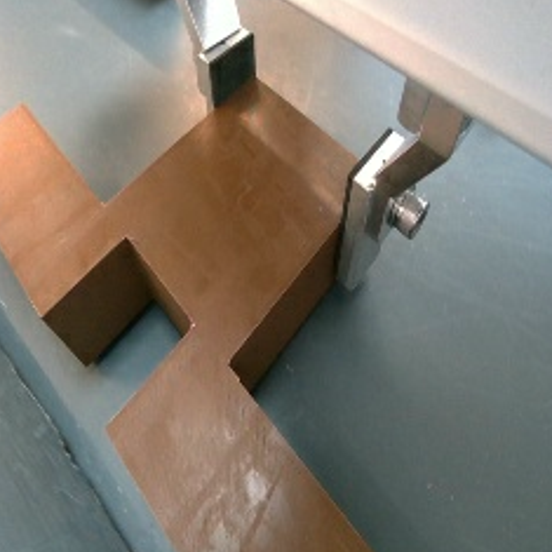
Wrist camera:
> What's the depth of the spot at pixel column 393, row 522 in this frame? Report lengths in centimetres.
11.4 centimetres.
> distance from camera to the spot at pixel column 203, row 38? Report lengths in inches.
5.5 inches.
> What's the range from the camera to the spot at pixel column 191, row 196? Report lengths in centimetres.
13.2 centimetres.
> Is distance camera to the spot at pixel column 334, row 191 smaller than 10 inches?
Yes.
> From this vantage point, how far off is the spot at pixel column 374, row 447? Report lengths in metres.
0.123 metres.
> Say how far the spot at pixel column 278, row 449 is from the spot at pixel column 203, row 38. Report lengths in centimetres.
11.6 centimetres.
